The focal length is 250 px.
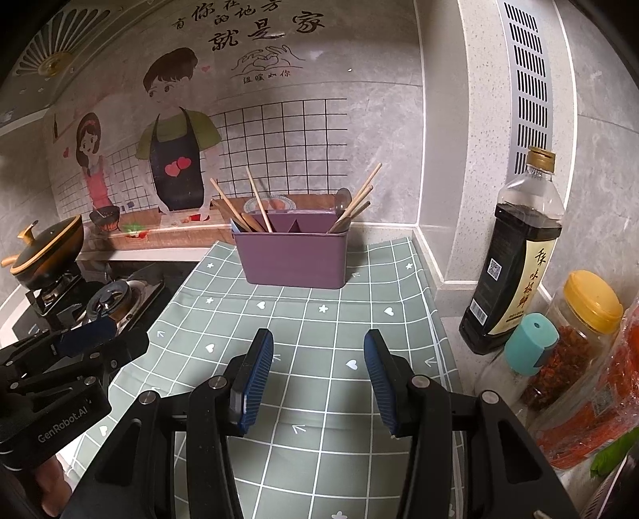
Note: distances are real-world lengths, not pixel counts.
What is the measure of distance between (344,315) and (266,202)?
29.4 cm

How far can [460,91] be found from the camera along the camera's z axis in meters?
0.200

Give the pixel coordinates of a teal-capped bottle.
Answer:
(527, 347)

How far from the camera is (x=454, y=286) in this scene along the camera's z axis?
1.028ft

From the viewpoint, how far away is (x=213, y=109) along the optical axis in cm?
38.9

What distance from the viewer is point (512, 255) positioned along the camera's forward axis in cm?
19.5

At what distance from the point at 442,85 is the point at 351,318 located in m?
0.379

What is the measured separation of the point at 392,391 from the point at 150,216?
711 millimetres

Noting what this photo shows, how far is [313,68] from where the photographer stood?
13.06 inches

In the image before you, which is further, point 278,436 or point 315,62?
point 315,62

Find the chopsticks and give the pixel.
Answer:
(258, 202)

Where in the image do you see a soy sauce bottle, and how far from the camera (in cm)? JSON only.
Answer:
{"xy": [515, 264], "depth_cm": 19.3}

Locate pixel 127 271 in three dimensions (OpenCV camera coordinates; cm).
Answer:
(-49.2, 0.1, 49.4)

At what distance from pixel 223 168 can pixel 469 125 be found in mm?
460

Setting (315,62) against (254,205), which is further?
(254,205)

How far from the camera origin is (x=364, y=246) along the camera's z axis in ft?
1.651

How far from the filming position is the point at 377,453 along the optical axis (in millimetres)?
186

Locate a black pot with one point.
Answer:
(48,256)

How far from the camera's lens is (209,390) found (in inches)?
2.73

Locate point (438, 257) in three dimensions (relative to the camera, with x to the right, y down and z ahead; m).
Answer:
(0.188, -0.022, 0.354)

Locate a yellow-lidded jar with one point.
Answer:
(587, 315)

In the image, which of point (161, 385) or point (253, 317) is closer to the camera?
point (161, 385)
